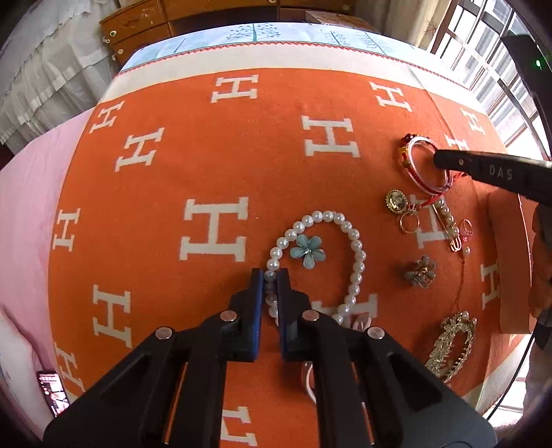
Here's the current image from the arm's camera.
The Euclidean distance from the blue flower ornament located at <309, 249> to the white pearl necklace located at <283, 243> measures 1.7 cm.
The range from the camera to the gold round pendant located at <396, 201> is 14.0 cm.
